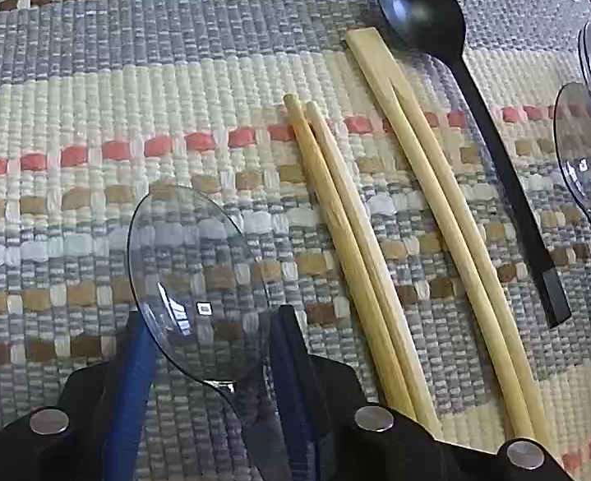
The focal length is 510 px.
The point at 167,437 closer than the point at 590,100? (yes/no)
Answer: Yes.
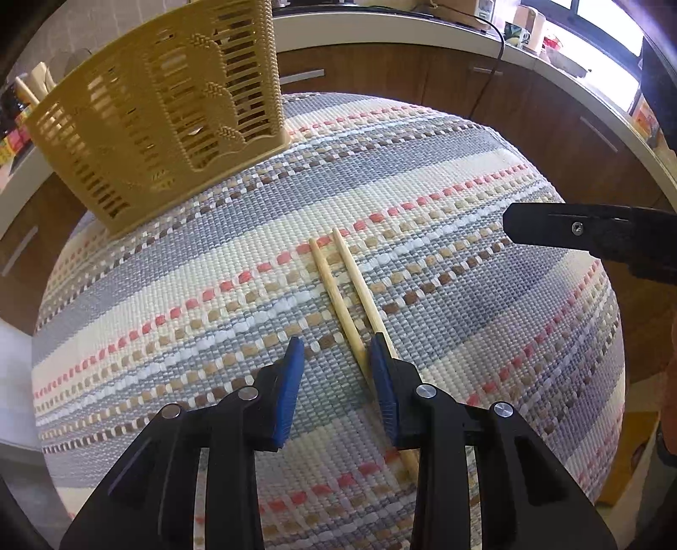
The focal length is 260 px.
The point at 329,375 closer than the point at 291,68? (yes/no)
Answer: Yes.
